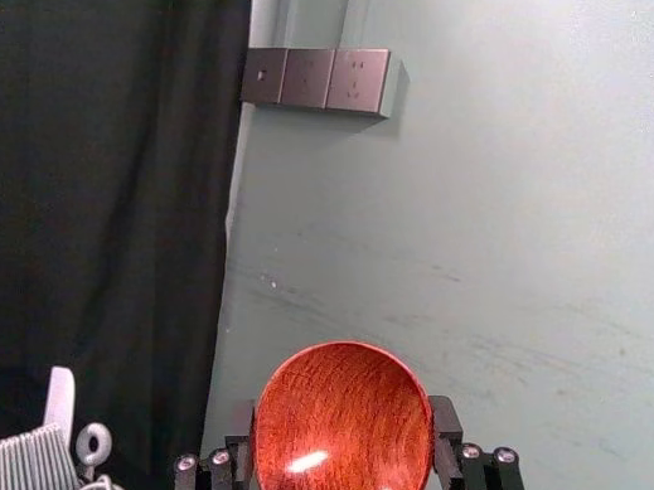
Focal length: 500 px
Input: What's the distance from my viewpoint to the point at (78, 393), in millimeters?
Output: The depth is 820 mm.
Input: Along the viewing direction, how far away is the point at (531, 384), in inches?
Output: It's about 24.6 in away.
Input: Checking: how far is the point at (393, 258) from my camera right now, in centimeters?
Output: About 71.9 cm from the camera.
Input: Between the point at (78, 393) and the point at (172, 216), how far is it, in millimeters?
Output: Straight line: 338 mm.
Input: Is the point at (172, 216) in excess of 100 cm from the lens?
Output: No.
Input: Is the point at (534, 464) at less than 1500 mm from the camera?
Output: Yes.
